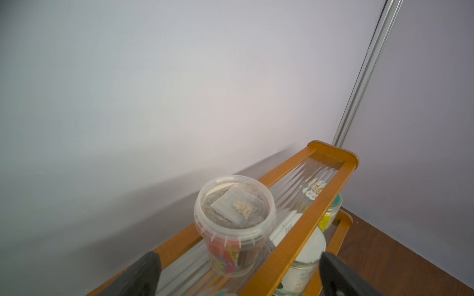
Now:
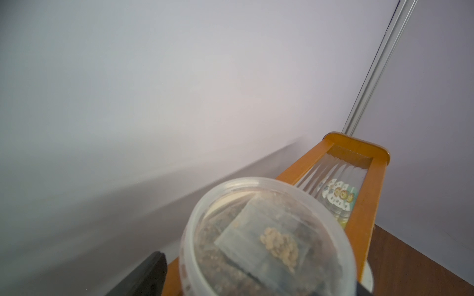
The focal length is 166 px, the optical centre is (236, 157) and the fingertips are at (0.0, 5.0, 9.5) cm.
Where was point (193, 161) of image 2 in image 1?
[199, 166]
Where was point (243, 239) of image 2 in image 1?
[224, 205]
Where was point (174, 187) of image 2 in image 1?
[185, 186]
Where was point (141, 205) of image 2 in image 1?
[162, 198]
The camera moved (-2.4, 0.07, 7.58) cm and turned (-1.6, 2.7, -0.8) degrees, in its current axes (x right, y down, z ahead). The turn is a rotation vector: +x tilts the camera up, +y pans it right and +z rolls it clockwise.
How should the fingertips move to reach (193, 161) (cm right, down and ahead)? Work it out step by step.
Match in image 1: (199, 166)
Lens distortion: small
Corrected for the turn = (199, 166) rotated by (1.6, -2.7, 0.8) degrees = (191, 161)
Disparity in x = 191 - 193 = -2 px, too small to triangulate
Depth by eye ≈ 24.2 cm
Right of the camera = (x - centre x) · depth / focal length = (193 - 236) · 24.2 / 166 = -6.3 cm
Down from the camera = (y - centre y) · depth / focal length = (161 - 157) · 24.2 / 166 = 0.6 cm
From the fingertips = (right, down, depth) - fingertips = (-6.3, 0.6, 24.2) - (0.0, 5.0, 9.5) = (-6.3, -4.4, 14.7) cm
Would the fingertips close on that exact spot? no
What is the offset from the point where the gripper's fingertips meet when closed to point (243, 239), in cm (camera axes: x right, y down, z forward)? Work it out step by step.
Match in image 1: (224, 205)
Lens distortion: small
Corrected for the turn = (224, 205) rotated by (1.6, -2.7, 0.8) degrees = (216, 200)
Disparity in y = 200 - 239 = -39 px
Pixels from centre = 200 - 157 = 43 px
Depth = (focal length · move down - pixels from centre · move ahead) / disparity = (166 · 0.07 - 43 · 7.58) / (-39) = (11.62 - 325.94) / (-39) = -314.32 / (-39) = 8.1 cm
Right of the camera ≈ 0.3 cm
Down from the camera ≈ 3.7 cm
From the fingertips = (right, down, depth) - fingertips = (0.3, 3.7, 8.1) - (0.0, 5.0, 9.5) = (0.3, -1.3, -1.4) cm
Would the fingertips close on that exact spot? no
